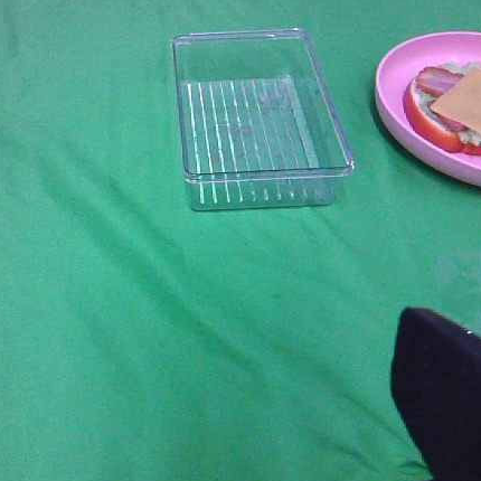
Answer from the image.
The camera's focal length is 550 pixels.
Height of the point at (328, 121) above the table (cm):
3.7
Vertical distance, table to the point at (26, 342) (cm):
0.0
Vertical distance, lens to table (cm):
35.9
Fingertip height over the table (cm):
24.6
